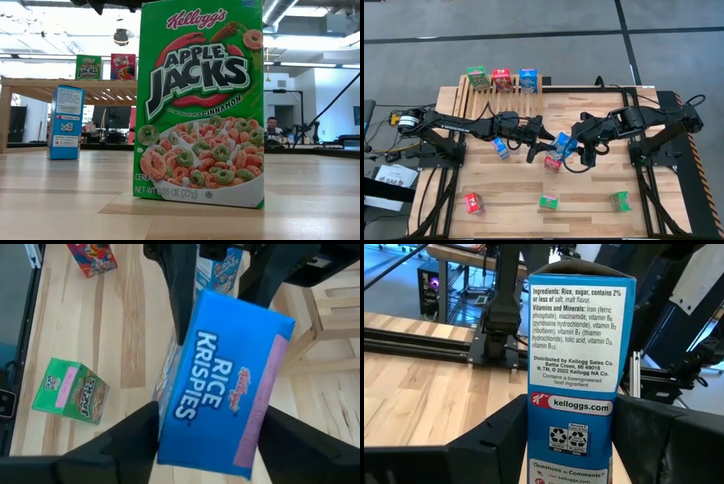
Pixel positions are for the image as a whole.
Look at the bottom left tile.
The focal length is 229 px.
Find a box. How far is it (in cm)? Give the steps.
Position in the image: (222, 382)
Endpoints: (200, 469), (247, 303)
Span in the image = sqrt((247 - 200)**2 + (469 - 303)**2) = 173 px
Actual span ~ 6.7 cm
Depth = focal length * actual span / span in the image = 229 * 6.7 / 173 = 8.9 cm
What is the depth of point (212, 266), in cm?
36.9
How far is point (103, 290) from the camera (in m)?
0.49
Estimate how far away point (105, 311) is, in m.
0.47
